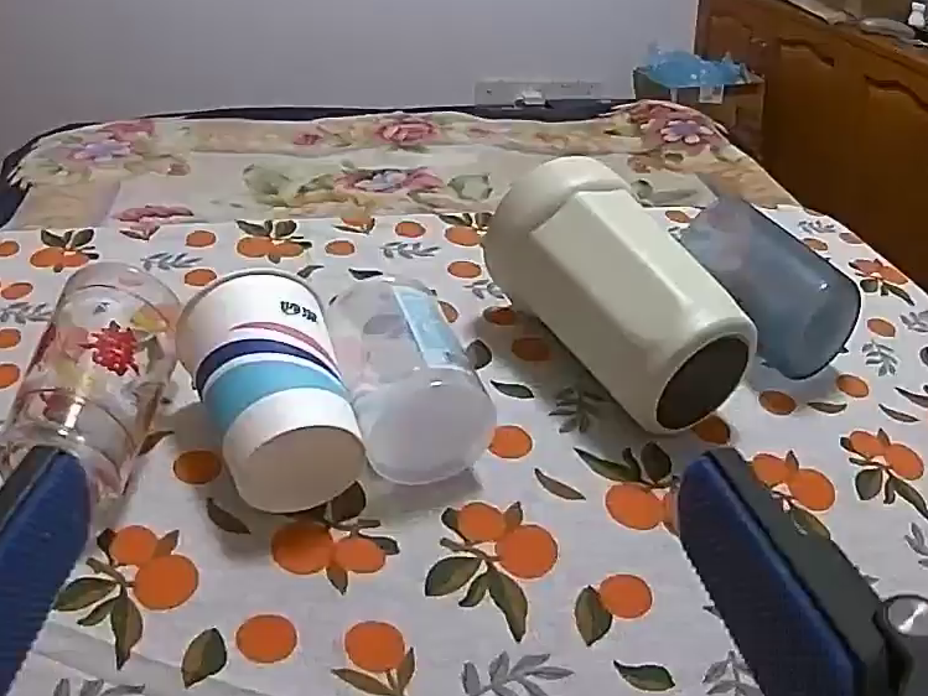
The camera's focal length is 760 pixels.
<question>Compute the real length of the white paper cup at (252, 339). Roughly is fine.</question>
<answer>4 in.</answer>
